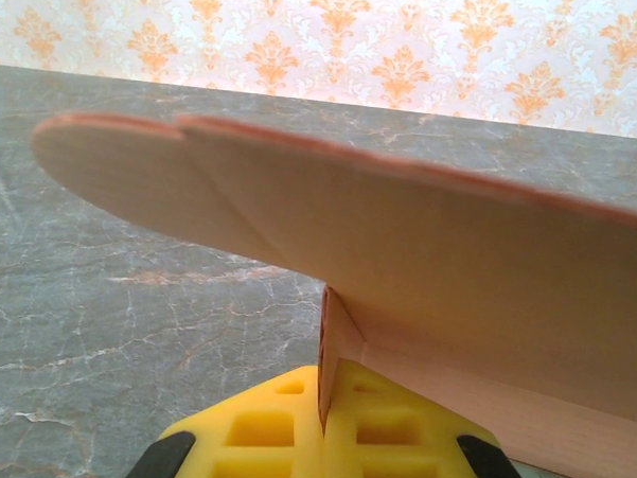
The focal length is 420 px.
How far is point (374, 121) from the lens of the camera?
1.417ft

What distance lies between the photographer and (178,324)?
20.6 cm

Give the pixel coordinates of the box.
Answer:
(409,258)

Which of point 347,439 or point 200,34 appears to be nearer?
point 347,439

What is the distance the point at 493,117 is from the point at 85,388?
45.5 centimetres

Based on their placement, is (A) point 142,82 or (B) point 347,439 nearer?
(B) point 347,439

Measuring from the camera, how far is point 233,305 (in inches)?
8.58

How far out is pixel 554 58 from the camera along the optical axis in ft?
1.37

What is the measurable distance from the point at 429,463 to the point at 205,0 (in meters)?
0.49

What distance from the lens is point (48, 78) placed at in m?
0.47

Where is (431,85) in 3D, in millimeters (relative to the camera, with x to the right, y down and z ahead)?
(124, -168, 452)

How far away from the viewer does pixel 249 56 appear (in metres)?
0.46

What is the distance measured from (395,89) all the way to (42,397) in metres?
0.42

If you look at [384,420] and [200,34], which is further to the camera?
[200,34]

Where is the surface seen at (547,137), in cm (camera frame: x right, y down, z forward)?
(23.9, -10.6, 43.1)

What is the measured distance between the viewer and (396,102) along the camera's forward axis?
0.47 meters

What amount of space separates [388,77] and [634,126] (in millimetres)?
269

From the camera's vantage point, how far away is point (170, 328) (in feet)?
0.67
